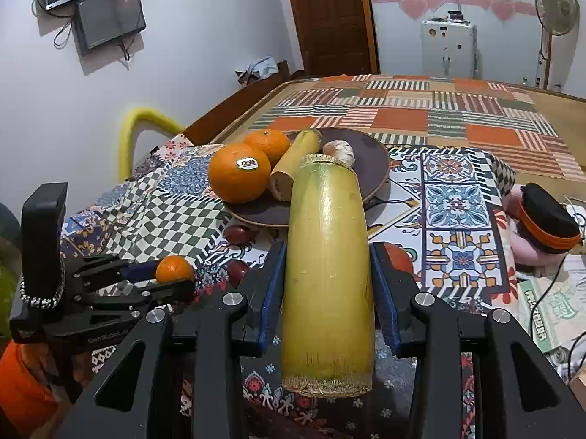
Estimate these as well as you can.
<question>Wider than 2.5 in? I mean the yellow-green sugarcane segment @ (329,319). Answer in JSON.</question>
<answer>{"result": false}</answer>
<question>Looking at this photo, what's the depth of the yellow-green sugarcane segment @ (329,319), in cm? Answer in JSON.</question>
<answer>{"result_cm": 8.5}</answer>
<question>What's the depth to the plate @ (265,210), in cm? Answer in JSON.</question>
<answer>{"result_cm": 26.8}</answer>
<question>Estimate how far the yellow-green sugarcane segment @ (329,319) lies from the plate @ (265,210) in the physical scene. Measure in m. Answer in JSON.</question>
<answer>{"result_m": 0.195}</answer>
